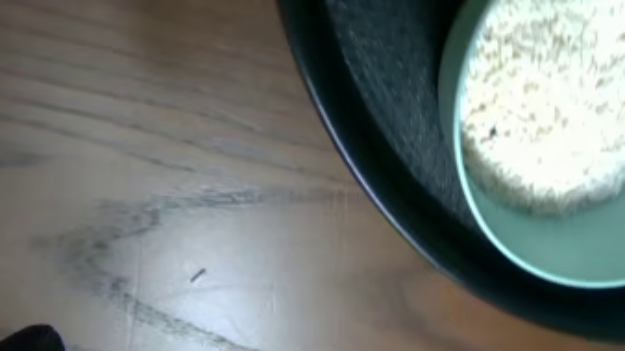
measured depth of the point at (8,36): 18.2 centimeters
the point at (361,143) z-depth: 19.8 centimeters
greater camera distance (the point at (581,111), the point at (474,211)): the point at (581,111)
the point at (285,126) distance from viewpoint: 20.6 centimeters
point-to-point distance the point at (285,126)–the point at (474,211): 7.1 centimeters
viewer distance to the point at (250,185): 21.1 centimeters
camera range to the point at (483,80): 19.1 centimeters
